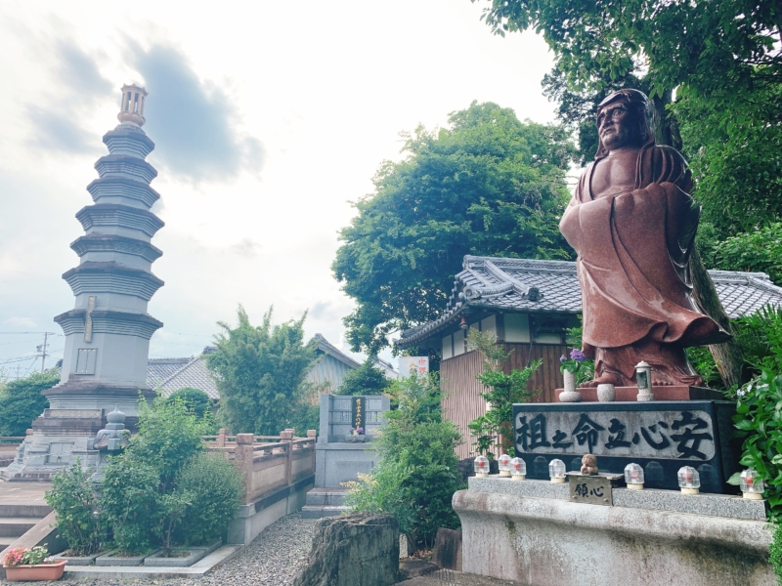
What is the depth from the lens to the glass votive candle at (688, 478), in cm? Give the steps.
Edges: (688, 465), (688, 494)
Real size parallel to the image plane ≈ 22.6 cm
Apparent size = 494 - 465 = 29 px
Focal length ≈ 520 px
Depth = focal length * real size / apparent size = 520 * 22.6 / 29 = 405.2 cm
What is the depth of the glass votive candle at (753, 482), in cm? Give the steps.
Edges: (751, 468), (751, 499)
Real size parallel to the image plane ≈ 21.8 cm
Apparent size = 499 - 468 = 31 px
Depth = focal length * real size / apparent size = 520 * 21.8 / 31 = 365.7 cm
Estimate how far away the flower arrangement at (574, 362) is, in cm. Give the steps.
Edges: (559, 359), (585, 359)
Real size parallel to the image plane ≈ 27.6 cm
Apparent size = 585 - 559 = 26 px
Depth = focal length * real size / apparent size = 520 * 27.6 / 26 = 552.0 cm
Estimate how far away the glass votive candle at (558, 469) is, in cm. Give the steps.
Edges: (557, 458), (557, 483)
Real size parallel to the image plane ≈ 22.9 cm
Apparent size = 483 - 458 = 25 px
Depth = focal length * real size / apparent size = 520 * 22.9 / 25 = 476.3 cm
